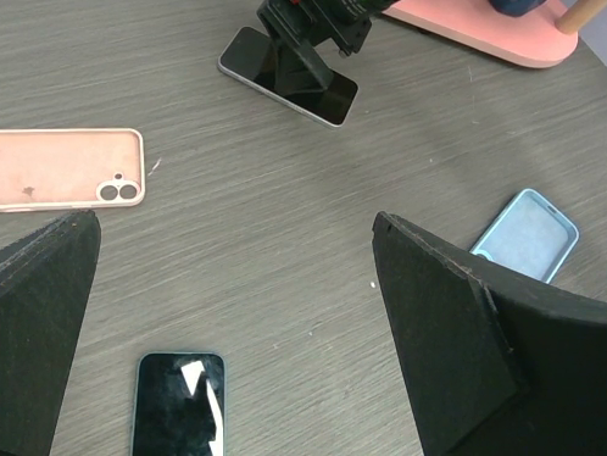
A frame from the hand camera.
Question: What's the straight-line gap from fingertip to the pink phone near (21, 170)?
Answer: around 14.0 inches

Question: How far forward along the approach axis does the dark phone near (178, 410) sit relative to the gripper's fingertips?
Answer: around 0.3 inches

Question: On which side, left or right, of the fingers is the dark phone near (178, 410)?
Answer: left

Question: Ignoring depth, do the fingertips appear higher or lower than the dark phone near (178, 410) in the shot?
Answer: higher

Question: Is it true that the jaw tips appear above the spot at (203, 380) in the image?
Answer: yes

